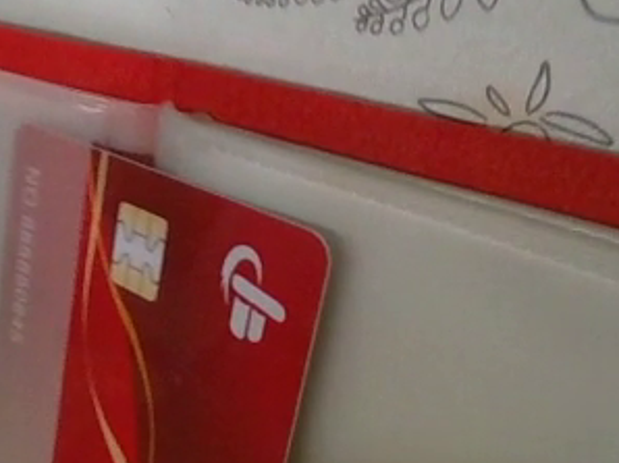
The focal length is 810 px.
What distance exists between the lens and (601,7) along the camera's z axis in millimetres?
83

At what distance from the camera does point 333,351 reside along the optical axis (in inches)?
3.92

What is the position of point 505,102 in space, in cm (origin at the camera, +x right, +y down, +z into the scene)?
(2.0, -1.4, 8.9)

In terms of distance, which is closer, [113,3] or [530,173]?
[530,173]

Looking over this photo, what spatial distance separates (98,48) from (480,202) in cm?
5.5

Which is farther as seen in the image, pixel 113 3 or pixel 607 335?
pixel 113 3

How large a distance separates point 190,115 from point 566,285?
0.161 ft

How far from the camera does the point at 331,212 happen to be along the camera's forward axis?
0.098 metres

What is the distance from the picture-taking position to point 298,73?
9.9 centimetres

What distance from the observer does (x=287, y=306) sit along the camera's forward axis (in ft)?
0.322

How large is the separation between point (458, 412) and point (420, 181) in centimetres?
2.6

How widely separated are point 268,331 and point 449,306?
22mm

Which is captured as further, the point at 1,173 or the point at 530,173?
the point at 1,173

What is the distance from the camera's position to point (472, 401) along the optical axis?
9.4 centimetres

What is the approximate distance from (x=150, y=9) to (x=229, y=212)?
3.1 cm

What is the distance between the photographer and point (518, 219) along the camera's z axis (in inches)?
3.52

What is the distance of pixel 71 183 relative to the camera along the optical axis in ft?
0.368

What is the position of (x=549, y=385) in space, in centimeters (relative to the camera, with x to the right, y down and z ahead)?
(2.5, 1.6, 9.0)

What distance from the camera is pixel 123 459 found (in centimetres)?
11.4

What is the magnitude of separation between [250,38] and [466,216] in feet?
0.113

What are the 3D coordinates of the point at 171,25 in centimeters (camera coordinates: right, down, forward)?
(-1.8, -2.7, 10.7)
